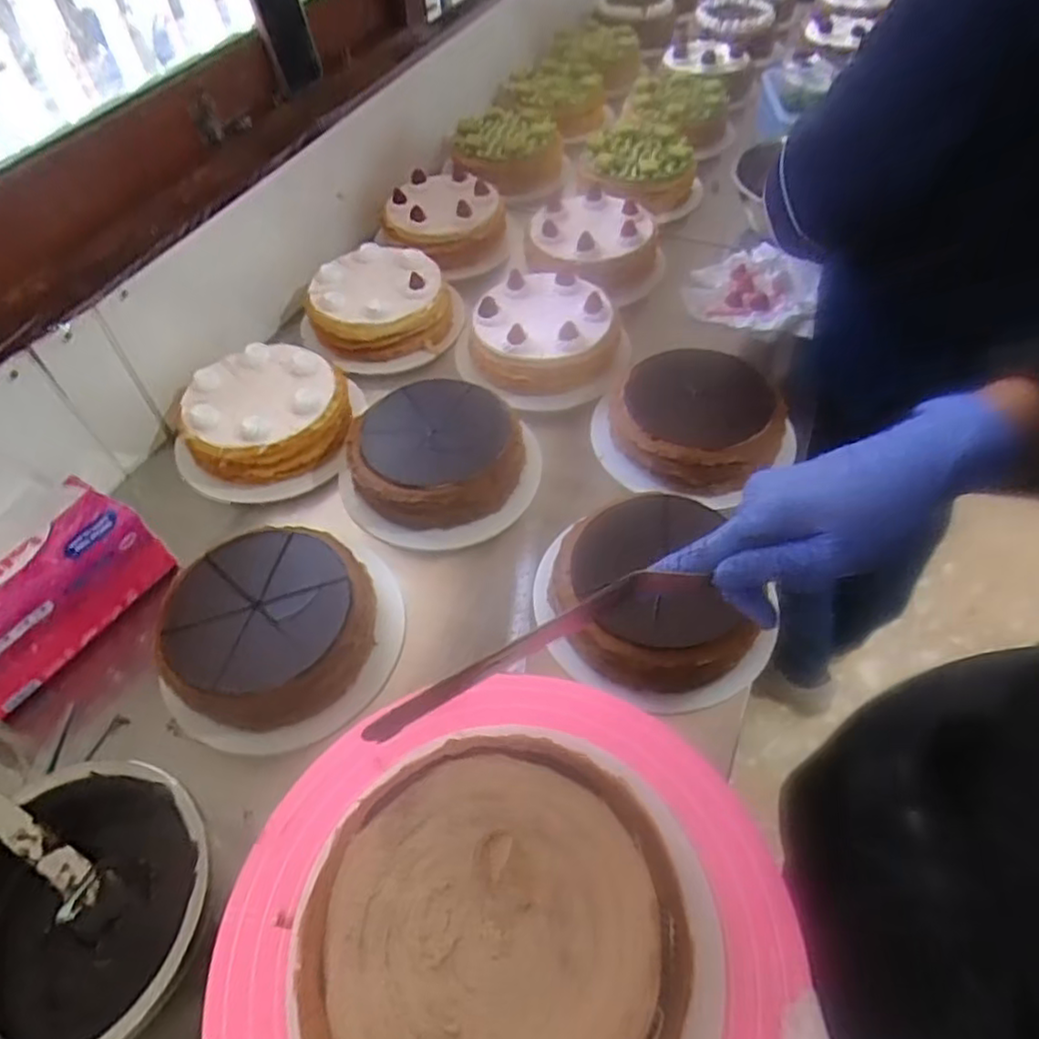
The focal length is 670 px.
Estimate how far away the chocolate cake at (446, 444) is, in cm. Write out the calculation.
Edge pixels: (347, 454), (525, 453)
True span ≈ 18.4 cm
Span in pixels = √((525 − 347)² + (454 − 453)²) = 178 px
Depth = focal length × true span / span in pixels = 670 × 18.4 / 178 = 69.3 cm
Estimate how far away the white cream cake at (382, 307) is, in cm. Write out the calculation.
Edge pixels: (305, 316), (461, 317)
True span ≈ 19.6 cm
Span in pixels = √((461 − 305)² + (317 − 316)²) = 156 px
Depth = focal length × true span / span in pixels = 670 × 19.6 / 156 = 84.2 cm
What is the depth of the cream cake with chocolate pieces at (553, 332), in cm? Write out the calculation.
Edge pixels: (468, 331), (621, 331)
True span ≈ 17.9 cm
Span in pixels = 621 − 468 = 153 px
Depth = focal length × true span / span in pixels = 670 × 17.9 / 153 = 78.4 cm
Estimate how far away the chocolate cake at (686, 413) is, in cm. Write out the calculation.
Edge pixels: (608, 421), (787, 421)
True span ≈ 18.9 cm
Span in pixels = 787 − 608 = 179 px
Depth = focal length × true span / span in pixels = 670 × 18.9 / 179 = 70.7 cm
